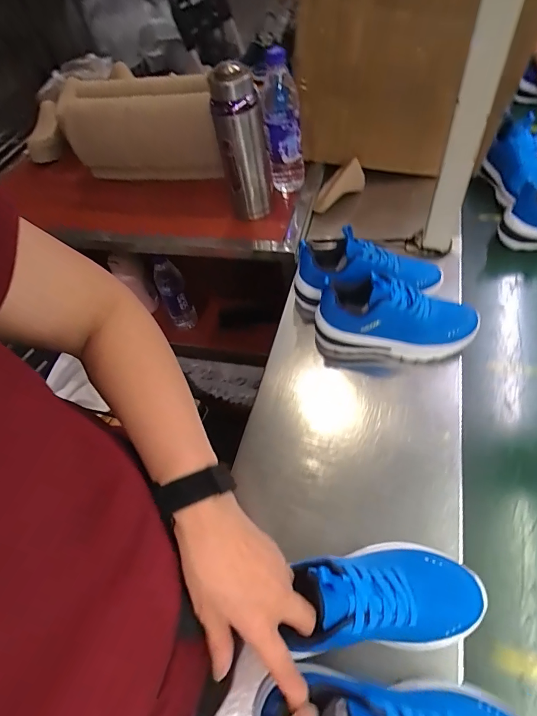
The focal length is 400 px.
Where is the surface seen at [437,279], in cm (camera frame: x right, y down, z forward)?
(25.6, -11.8, 60.2)

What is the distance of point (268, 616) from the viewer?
28.6 centimetres

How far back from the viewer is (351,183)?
0.800 m

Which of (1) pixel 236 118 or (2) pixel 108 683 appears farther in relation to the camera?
(1) pixel 236 118

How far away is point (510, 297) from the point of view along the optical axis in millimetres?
643

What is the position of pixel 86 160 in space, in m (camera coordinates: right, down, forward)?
(-0.399, -0.433, 0.874)

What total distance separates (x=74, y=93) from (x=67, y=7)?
1.108 meters

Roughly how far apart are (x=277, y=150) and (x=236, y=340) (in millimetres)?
502

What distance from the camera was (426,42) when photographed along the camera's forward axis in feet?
2.334

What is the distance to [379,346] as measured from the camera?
0.556m

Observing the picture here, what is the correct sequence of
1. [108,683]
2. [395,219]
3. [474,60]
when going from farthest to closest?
[395,219], [474,60], [108,683]

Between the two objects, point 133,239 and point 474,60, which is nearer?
point 474,60

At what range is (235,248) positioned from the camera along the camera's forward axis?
713 mm

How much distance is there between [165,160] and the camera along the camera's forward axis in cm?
85.3

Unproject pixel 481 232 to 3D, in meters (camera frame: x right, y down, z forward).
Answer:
(0.400, -0.235, 0.747)

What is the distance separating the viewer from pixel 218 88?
1.943ft

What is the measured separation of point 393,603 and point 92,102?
990 mm

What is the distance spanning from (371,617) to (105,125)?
962 millimetres

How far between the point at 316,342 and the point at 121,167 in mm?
622

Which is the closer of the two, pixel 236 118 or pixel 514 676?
pixel 514 676

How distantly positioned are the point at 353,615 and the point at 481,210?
2.533ft

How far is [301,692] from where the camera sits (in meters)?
0.288

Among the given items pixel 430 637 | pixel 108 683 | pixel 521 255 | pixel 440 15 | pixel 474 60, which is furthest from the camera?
pixel 521 255
